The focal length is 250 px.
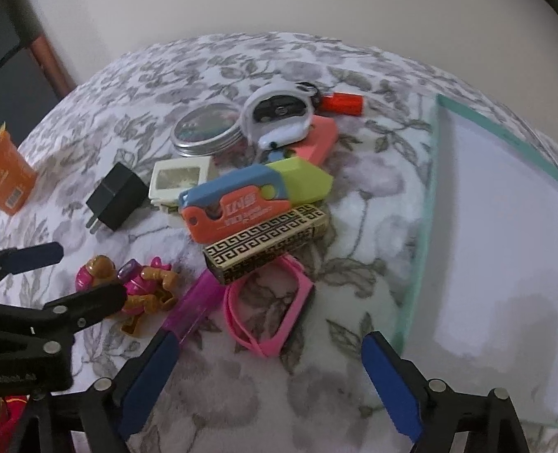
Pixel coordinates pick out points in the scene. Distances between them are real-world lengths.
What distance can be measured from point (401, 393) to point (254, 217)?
13.2 cm

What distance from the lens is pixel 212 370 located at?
0.433ft

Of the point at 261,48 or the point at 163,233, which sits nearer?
the point at 163,233

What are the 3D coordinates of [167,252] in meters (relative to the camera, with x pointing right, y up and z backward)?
(-0.084, -0.018, -0.177)

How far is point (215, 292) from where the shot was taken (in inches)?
5.93

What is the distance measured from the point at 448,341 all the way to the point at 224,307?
0.15 meters

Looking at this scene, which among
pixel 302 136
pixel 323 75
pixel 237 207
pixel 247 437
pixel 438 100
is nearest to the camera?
pixel 247 437

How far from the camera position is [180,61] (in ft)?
1.30

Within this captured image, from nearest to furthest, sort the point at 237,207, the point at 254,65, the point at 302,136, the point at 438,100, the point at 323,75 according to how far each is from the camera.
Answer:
1. the point at 237,207
2. the point at 302,136
3. the point at 438,100
4. the point at 323,75
5. the point at 254,65

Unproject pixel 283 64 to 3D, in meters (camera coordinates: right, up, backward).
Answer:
(0.009, 0.236, -0.314)

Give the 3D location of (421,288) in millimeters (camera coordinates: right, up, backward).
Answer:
(94, -37, -145)

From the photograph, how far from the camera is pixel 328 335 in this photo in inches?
5.46

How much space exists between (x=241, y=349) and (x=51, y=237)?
0.25 m

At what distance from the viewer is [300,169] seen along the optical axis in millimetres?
171

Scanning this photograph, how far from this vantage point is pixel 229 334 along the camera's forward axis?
14.3cm

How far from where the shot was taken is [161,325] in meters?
0.15

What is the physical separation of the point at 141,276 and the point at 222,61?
1.236 ft

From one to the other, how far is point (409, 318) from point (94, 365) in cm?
21.5

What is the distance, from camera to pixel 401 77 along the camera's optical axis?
294 millimetres

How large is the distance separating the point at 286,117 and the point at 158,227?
0.437 feet

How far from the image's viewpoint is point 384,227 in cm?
17.3

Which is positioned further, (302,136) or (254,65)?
(254,65)

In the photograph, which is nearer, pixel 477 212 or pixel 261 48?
pixel 477 212
